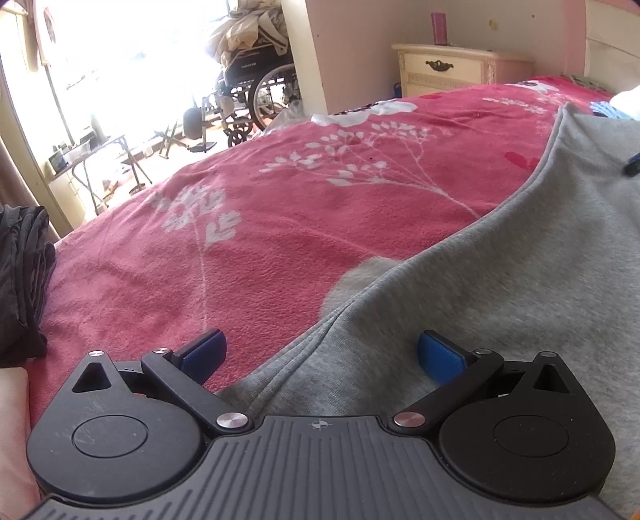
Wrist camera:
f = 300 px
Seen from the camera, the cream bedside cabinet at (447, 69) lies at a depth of 96.5 centimeters.
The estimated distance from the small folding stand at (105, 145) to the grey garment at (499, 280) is 175.4 centimeters.
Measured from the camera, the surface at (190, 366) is 10.6 centimeters away.
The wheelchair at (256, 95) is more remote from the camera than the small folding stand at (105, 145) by 31.7 centimeters.
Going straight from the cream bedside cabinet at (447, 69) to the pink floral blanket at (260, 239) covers 121.2 centimeters.
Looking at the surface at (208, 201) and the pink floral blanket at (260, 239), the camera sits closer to the pink floral blanket at (260, 239).
